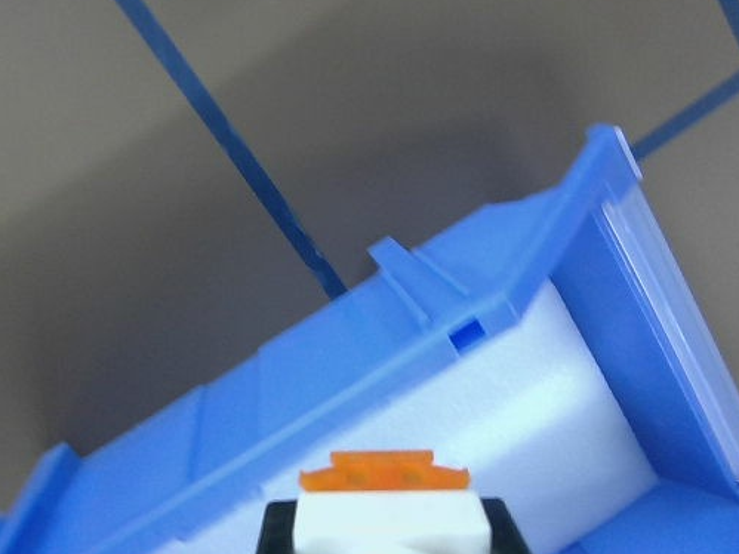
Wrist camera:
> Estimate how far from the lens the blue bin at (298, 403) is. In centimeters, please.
23.2
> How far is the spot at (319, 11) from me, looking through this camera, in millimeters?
314
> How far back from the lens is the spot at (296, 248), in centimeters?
33.7
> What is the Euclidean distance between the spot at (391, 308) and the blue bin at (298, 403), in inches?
2.5
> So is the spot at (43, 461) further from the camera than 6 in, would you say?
Yes
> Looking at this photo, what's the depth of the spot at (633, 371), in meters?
0.344
